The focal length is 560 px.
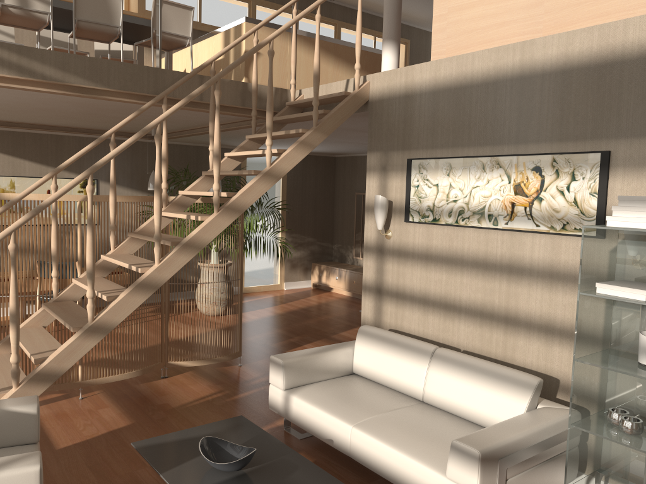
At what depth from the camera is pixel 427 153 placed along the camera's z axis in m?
4.15

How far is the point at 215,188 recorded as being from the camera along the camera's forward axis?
3.87m

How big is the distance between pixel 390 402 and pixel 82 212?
5702 mm

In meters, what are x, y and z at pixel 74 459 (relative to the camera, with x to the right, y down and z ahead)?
(-1.56, 1.37, 3.50)

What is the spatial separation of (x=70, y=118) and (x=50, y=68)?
8.25 ft

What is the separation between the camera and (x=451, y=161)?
397 cm

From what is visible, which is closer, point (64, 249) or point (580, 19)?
point (580, 19)

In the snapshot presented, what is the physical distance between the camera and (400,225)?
14.4 feet

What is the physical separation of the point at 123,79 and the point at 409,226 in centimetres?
255

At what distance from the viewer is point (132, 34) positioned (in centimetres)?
618

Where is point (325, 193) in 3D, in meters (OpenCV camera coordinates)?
(0.04, -0.88, 10.18)

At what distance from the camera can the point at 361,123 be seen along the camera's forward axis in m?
5.50

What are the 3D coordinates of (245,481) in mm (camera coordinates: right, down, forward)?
(-380, 1168, 2730)

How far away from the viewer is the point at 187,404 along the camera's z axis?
4.46 meters

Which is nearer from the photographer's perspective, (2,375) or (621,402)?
(621,402)

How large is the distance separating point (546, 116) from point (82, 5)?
163 inches

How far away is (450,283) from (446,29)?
1917mm

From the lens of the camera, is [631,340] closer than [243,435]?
Yes

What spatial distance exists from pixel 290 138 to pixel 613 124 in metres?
4.73

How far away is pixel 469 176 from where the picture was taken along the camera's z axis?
12.6 feet

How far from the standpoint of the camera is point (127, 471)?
339cm

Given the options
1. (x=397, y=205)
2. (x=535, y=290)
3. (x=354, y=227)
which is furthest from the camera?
(x=354, y=227)

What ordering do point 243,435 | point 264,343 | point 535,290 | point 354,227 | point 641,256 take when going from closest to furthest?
point 641,256 → point 243,435 → point 535,290 → point 264,343 → point 354,227
